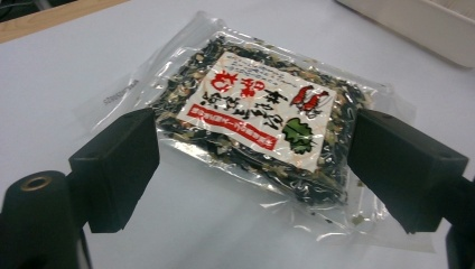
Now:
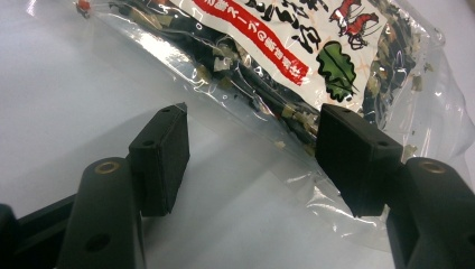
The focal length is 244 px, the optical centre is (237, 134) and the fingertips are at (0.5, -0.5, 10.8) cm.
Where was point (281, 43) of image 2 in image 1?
[257, 129]
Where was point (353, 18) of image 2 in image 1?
[308, 99]
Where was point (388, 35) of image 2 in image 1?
[337, 102]
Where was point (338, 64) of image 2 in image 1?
[298, 131]
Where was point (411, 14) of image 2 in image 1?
[358, 81]
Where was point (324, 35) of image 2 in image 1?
[285, 116]
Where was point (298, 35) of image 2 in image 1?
[267, 121]
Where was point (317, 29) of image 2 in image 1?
[280, 114]
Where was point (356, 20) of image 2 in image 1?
[311, 99]
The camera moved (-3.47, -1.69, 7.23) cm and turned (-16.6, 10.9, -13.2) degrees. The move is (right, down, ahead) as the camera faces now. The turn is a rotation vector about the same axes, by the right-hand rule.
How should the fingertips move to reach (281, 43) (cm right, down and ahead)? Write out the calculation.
Match in image 1: (257, 129)
Lens distortion: small
Without the rotation = (257, 129) rotated by (16.6, -10.9, 13.2) degrees = (219, 56)
Disparity in x = 219 - 281 = -62 px
Pixels from centre = 219 - 237 = -18 px
Depth = (focal length × move right - pixels from centre × move ahead) / disparity = (244 × (-3.47) - (-18) × 7.23) / (-62) = (-846.68 - (-130.14)) / (-62) = -716.54 / (-62) = 11.6 cm
Right of the camera = (x - centre x) × depth / focal length = (281 - 237) × 11.6 / 244 = 2.1 cm
Down from the camera = (y - centre y) × depth / focal length = (43 - 134) × 11.6 / 244 = -4.3 cm
From the fingertips = (right, down, depth) - fingertips = (2.1, -4.3, 11.6) - (0.5, -0.5, 10.8) = (1.6, -3.8, 0.8) cm
Between the fingers? no
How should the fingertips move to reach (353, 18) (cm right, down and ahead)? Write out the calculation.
Match in image 1: (308, 99)
Lens distortion: small
Without the rotation = (308, 99) rotated by (16.6, -10.9, 13.2) degrees = (278, 38)
Disparity in x = 278 - 353 = -75 px
Pixels from centre = 278 - 237 = 41 px
Depth = (focal length × move right - pixels from centre × move ahead) / disparity = (244 × (-3.47) - 41 × 7.23) / (-75) = (-846.68 - 296.43) / (-75) = -1143.11 / (-75) = 15.2 cm
Right of the camera = (x - centre x) × depth / focal length = (353 - 237) × 15.2 / 244 = 7.2 cm
Down from the camera = (y - centre y) × depth / focal length = (18 - 134) × 15.2 / 244 = -7.2 cm
From the fingertips = (right, down, depth) - fingertips = (7.2, -7.2, 15.2) - (0.5, -0.5, 10.8) = (6.7, -6.7, 4.4) cm
Between the fingers? no
